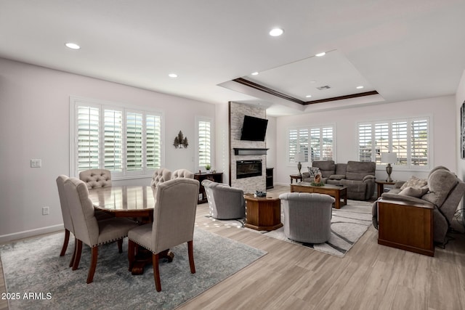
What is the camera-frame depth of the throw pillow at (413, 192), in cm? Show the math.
Edges: (399, 191), (426, 192)
True span parallel to the image plane ≈ 36.7 cm
Span in the image = √((426 - 399)² + (192 - 191)²) = 27 px
Focal length ≈ 230 px
Distance = focal length · true span / span in the image = 230 · 36.7 / 27 = 312.6 cm
